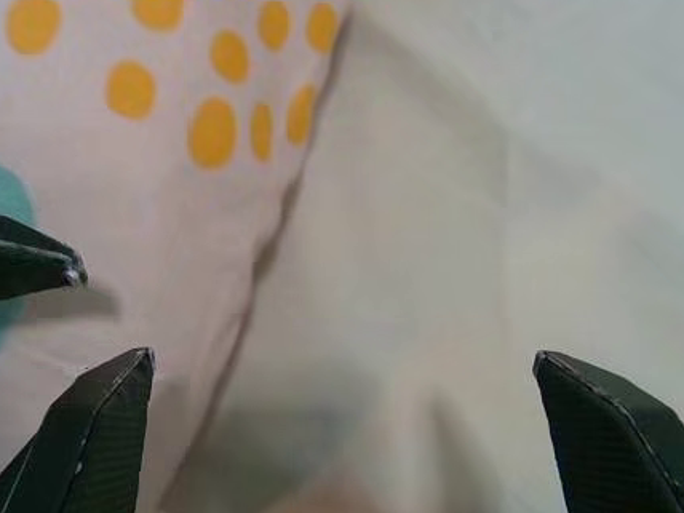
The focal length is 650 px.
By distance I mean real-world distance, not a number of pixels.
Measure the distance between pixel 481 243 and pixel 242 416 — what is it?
9.0cm

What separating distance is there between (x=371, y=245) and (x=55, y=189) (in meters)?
0.099

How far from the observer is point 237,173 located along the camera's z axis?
0.189 metres

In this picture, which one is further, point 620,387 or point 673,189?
point 673,189

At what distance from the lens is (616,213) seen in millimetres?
196

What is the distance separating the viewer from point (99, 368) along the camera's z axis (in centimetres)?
10.1

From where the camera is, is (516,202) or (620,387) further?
(516,202)

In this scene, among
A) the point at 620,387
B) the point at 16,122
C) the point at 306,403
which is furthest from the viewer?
the point at 306,403

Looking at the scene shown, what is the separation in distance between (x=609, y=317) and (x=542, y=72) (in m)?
0.088

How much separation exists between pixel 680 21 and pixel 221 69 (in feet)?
0.497

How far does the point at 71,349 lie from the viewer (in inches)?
5.90

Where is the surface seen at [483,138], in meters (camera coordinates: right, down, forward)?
(0.046, -0.039, 0.219)

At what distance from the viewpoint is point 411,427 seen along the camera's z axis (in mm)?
189

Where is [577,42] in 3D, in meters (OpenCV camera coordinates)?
(0.080, -0.072, 0.229)

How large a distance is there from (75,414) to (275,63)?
0.149m

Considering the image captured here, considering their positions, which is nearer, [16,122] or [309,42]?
[16,122]

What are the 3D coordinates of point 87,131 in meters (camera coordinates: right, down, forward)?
(-0.058, -0.029, 0.146)

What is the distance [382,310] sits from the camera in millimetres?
197

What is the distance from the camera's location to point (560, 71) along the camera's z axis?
224mm

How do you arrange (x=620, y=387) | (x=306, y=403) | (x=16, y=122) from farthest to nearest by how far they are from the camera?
(x=306, y=403) > (x=16, y=122) > (x=620, y=387)

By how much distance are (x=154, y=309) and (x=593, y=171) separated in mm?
136

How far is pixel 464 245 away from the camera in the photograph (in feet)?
0.658

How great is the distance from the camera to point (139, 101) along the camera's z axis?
0.153 m
